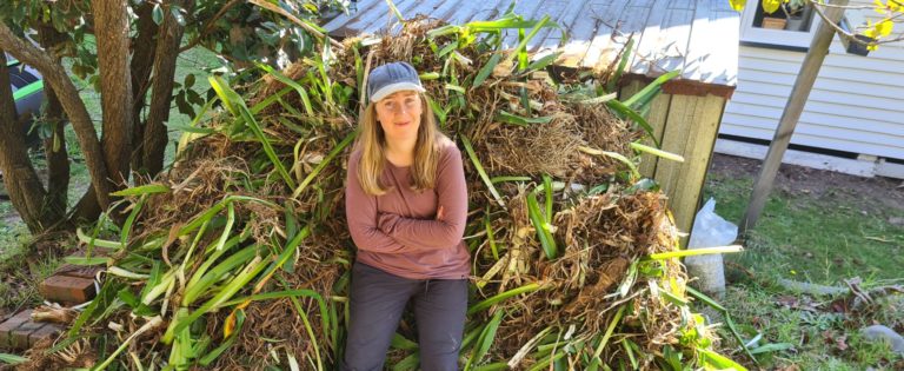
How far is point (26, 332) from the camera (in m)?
2.506
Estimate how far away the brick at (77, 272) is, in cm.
268.2
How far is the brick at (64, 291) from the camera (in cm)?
255.1
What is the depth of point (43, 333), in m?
2.488
